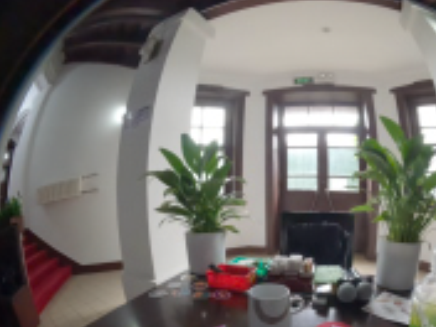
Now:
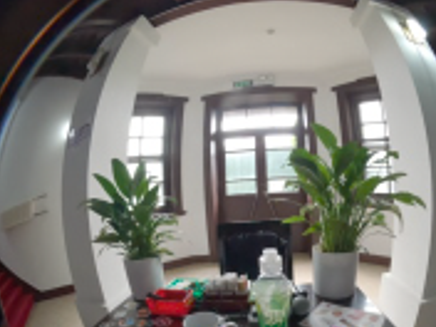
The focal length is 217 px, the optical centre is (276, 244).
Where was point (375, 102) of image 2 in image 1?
[432, 107]
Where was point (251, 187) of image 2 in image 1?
[312, 183]
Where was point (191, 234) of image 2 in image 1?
[250, 224]
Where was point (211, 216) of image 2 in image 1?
[271, 209]
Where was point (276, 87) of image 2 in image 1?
[336, 86]
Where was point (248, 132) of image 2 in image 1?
[310, 129]
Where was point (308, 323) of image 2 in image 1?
[370, 308]
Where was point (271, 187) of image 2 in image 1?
[332, 184]
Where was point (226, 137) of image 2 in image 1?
[288, 132]
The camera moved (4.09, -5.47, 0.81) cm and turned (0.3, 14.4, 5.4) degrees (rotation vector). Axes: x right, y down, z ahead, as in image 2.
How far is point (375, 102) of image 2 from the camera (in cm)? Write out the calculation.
Same point in image 1: (432, 107)
Lens distortion: too large to triangulate
Depth ≈ 264.8 cm
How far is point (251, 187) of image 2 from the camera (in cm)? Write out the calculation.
Same point in image 1: (312, 183)
Lens distortion: small
Without the rotation = (312, 183) rotated by (-0.3, -14.4, -5.4) degrees = (251, 184)
Disparity in y = 184 - 187 = -3 px, too small to triangulate
Depth ≈ 373.8 cm
